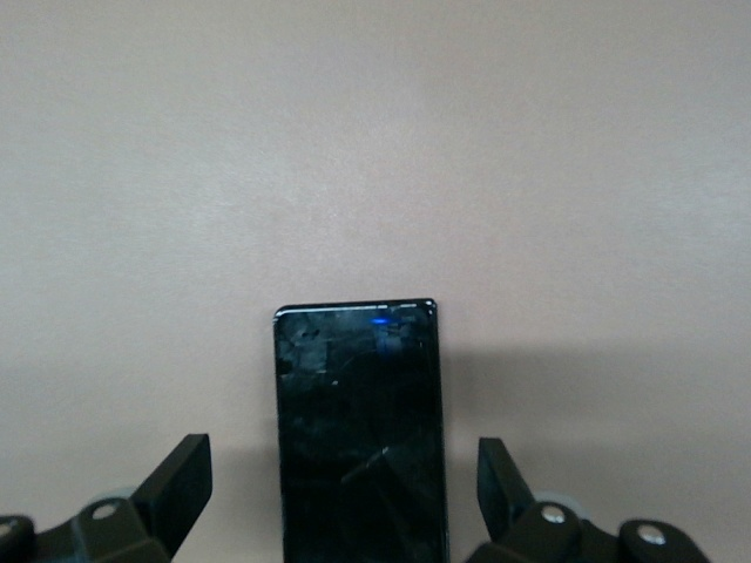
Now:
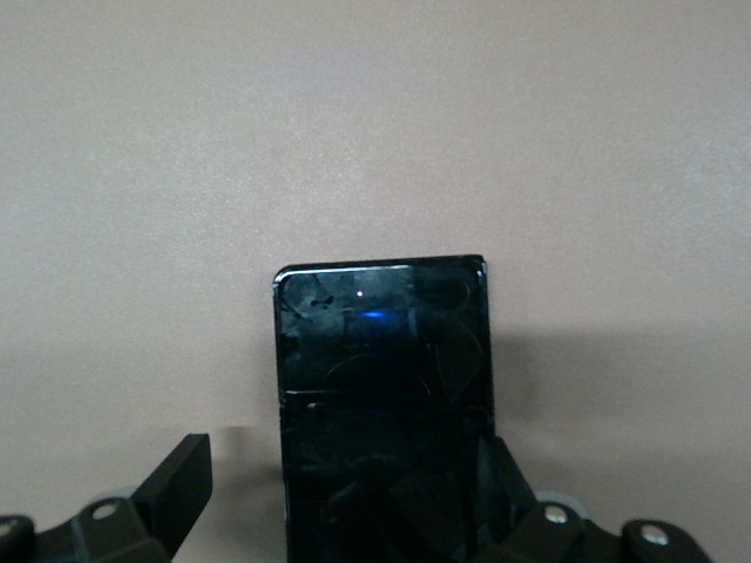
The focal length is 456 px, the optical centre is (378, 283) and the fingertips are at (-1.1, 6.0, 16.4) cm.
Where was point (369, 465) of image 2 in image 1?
[346, 459]
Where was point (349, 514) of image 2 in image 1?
[330, 497]
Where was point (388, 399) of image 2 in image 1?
[362, 408]
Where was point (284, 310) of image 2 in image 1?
[282, 340]
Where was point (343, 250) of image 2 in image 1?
[327, 292]
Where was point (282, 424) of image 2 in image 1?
[279, 428]
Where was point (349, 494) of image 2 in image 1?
[330, 482]
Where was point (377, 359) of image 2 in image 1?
[353, 378]
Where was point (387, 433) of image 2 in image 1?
[360, 434]
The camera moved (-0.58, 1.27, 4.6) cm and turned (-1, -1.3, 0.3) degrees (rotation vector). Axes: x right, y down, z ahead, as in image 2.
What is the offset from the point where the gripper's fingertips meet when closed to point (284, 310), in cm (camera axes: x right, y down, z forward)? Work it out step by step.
Same point in image 1: (282, 340)
Lens distortion: small
Without the rotation = (282, 340) rotated by (1, 1.3, -0.3) degrees = (293, 332)
Disparity in y = 332 - 310 = 22 px
Pixels from centre = 332 - 283 = 49 px
Depth = (focal length · move down - pixels from centre · move ahead) / disparity = (456 · 1.27 - 49 · 4.6) / 22 = (579.12 - 225.4) / 22 = 353.72 / 22 = 16.1 cm
Right of the camera = (x - centre x) · depth / focal length = (284 - 378) · 16.1 / 456 = -3.3 cm
Down from the camera = (y - centre y) · depth / focal length = (310 - 283) · 16.1 / 456 = 1.0 cm
Offset = (right, down, depth) - fingertips = (-3.3, 1.0, 16.1) - (-1.1, 6.0, 16.4) = (-2.2, -5.0, -0.3) cm
Between the fingers? no
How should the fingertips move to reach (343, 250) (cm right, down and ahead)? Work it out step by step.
Same point in image 1: (327, 292)
Lens distortion: small
Without the rotation = (327, 292) rotated by (1, 1.3, -0.3) degrees = (337, 284)
Disparity in y = 284 - 250 = 34 px
Pixels from centre = 284 - 283 = 1 px
Depth = (focal length · move down - pixels from centre · move ahead) / disparity = (456 · 1.27 - 1 · 4.6) / 34 = (579.12 - 4.6) / 34 = 574.52 / 34 = 16.9 cm
Right of the camera = (x - centre x) · depth / focal length = (343 - 378) · 16.9 / 456 = -1.3 cm
Down from the camera = (y - centre y) · depth / focal length = (250 - 283) · 16.9 / 456 = -1.2 cm
Offset = (right, down, depth) - fingertips = (-1.3, -1.2, 16.9) - (-1.1, 6.0, 16.4) = (-0.2, -7.2, 0.5) cm
Between the fingers? no
